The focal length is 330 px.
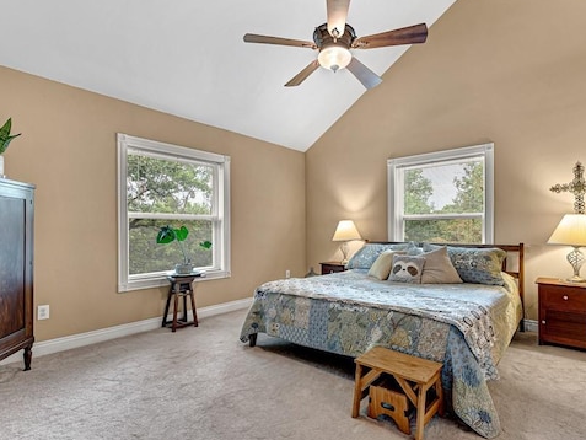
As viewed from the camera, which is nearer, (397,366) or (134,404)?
(397,366)

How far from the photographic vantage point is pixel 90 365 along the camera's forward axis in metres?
2.90

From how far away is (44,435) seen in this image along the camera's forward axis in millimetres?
1928

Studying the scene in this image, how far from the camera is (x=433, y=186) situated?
426cm

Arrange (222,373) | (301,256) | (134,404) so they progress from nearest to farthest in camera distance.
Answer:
(134,404), (222,373), (301,256)

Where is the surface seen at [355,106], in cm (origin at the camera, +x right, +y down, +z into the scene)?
(97, -171, 501)

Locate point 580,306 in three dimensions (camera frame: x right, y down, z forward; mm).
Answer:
(2577, 774, 2733)

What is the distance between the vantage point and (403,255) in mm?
3447

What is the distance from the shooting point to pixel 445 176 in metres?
4.16

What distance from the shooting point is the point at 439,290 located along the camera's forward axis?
2.76 meters

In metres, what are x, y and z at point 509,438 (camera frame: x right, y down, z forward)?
(1.16, 1.17, 1.66)

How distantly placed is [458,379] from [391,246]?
7.46ft

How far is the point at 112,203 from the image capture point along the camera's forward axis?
3659mm

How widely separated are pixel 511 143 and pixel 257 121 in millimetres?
3173

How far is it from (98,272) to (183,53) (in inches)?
92.6

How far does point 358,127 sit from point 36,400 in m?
4.56

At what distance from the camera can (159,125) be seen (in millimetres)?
4013

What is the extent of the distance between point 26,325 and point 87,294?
2.14ft

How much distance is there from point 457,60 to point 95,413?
486 cm

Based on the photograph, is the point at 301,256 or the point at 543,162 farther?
the point at 301,256

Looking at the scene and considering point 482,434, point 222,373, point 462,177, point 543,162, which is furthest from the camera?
point 462,177

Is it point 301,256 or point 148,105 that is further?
point 301,256

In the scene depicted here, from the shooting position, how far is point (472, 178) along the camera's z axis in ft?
12.8
